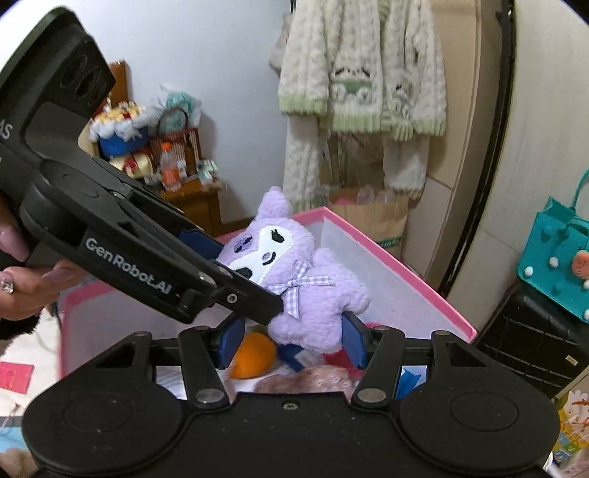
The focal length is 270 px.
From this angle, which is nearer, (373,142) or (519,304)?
(519,304)

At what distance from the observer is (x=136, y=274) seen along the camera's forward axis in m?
0.081

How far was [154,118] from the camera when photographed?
2.881ft

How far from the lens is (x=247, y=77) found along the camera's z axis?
1069 millimetres

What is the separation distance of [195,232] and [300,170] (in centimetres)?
69.1

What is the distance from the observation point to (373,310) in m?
0.268

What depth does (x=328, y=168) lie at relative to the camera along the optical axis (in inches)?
51.69

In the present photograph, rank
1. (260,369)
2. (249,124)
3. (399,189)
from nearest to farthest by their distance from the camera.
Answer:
1. (260,369)
2. (399,189)
3. (249,124)

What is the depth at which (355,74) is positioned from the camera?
2.012 feet

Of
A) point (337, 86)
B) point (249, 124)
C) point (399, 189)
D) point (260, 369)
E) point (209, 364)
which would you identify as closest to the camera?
point (209, 364)

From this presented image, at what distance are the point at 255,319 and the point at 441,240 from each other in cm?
110.4

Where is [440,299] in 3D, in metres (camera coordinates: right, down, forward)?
(0.119, 0.034, 0.191)

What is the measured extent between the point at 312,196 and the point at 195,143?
571 millimetres

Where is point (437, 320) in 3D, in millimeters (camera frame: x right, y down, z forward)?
(120, 53, 196)

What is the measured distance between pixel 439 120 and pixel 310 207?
537 millimetres

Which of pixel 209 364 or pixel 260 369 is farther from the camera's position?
pixel 260 369

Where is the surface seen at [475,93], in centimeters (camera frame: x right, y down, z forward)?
(62.7, -55.1, 64.7)

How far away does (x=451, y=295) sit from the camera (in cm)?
93.0

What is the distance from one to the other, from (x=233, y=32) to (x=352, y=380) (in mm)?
1326

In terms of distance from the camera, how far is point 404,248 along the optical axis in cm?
121.6

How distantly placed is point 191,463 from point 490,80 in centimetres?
115.7

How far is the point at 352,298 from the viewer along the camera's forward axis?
144 mm

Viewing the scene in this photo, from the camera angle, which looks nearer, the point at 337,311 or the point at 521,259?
the point at 337,311
